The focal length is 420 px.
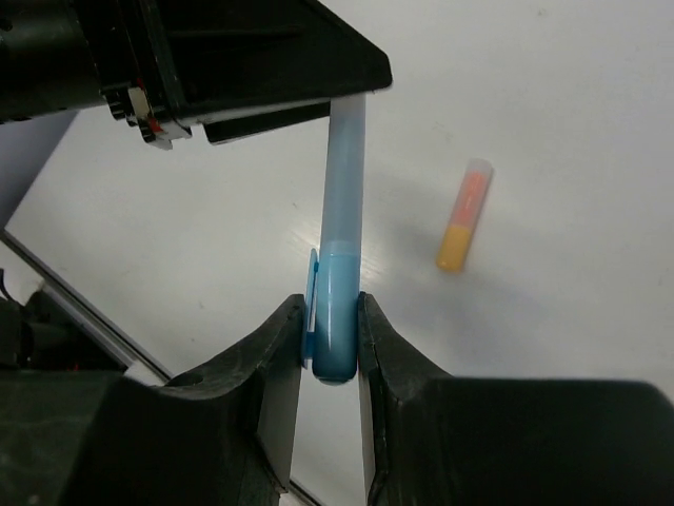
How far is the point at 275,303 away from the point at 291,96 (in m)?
0.335

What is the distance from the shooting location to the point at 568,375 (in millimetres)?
351

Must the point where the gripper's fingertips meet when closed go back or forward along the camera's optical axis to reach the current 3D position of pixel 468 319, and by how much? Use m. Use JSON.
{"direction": "forward", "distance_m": 0.239}

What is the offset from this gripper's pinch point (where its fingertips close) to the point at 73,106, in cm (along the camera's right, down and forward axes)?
(-10.5, -7.7, 1.6)

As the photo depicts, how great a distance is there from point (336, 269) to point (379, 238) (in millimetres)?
300

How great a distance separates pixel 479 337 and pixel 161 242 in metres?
0.397

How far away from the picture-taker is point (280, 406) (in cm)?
5.2

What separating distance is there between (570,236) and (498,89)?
0.175 metres

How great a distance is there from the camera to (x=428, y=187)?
1.422 feet

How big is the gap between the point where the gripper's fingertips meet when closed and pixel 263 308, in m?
0.323

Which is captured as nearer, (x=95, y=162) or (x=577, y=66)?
(x=577, y=66)

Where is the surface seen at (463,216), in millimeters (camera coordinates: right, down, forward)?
(114, -32, 399)

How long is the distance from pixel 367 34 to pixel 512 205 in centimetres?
28.2

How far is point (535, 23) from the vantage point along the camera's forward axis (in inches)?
17.40

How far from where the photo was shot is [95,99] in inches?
6.42

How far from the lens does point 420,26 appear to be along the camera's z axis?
0.486 meters

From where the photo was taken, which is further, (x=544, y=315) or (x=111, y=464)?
(x=544, y=315)

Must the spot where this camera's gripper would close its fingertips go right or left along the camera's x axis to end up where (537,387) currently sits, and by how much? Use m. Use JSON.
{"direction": "right", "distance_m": 0.021}

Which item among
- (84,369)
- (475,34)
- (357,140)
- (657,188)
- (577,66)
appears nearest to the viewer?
(357,140)

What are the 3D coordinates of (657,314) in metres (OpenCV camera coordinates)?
(0.261, 0.054, 0.342)

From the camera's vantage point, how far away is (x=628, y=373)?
33.8 centimetres

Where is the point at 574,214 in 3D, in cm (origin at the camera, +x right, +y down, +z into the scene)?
(21.3, -3.3, 38.2)

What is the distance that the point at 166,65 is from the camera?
0.122 m

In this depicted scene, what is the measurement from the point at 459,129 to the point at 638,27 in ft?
0.644

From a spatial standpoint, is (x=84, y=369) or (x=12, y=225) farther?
(x=12, y=225)

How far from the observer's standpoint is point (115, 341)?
506 millimetres

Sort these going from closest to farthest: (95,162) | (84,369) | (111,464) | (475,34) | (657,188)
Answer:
1. (111,464)
2. (657,188)
3. (475,34)
4. (84,369)
5. (95,162)
